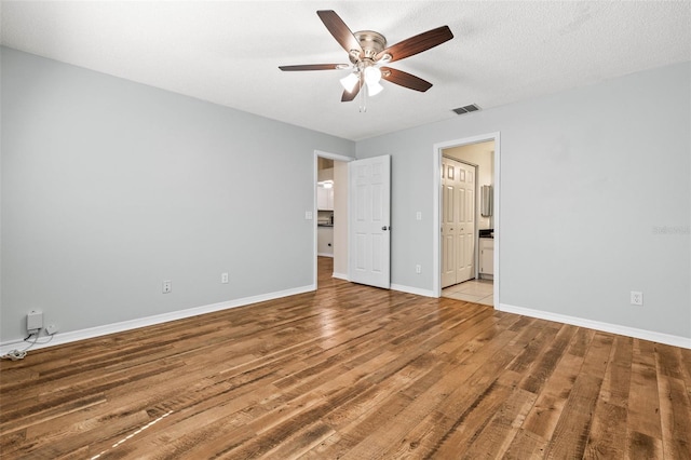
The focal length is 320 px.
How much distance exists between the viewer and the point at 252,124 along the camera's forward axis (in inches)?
164

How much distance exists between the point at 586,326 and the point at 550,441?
222 cm

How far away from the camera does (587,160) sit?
3.26 meters

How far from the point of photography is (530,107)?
3637 millimetres

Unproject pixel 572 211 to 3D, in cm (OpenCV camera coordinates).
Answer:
(240, -20, 336)

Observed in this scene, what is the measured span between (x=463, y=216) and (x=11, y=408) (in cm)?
562

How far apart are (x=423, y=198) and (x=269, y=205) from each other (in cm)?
221

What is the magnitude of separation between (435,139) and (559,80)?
1609 mm

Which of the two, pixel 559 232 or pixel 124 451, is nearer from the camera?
pixel 124 451

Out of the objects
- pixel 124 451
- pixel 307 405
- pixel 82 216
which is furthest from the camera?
pixel 82 216

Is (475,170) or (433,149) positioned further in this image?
(475,170)

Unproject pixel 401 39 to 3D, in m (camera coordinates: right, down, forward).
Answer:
(0.42, -1.45, 2.41)

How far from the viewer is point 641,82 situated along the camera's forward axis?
297cm

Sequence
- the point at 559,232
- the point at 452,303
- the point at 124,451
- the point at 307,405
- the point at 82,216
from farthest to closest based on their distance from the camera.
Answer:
the point at 452,303 > the point at 559,232 > the point at 82,216 > the point at 307,405 > the point at 124,451

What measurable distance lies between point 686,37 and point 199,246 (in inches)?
187

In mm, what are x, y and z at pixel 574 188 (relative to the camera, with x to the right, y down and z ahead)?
(2414, -437, 3344)

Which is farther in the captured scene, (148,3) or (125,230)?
(125,230)

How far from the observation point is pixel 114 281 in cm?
311

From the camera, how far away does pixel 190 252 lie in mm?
3641

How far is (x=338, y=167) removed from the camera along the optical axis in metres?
5.87

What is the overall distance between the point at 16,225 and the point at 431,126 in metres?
4.61

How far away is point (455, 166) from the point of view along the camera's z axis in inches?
208

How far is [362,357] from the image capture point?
2539 millimetres
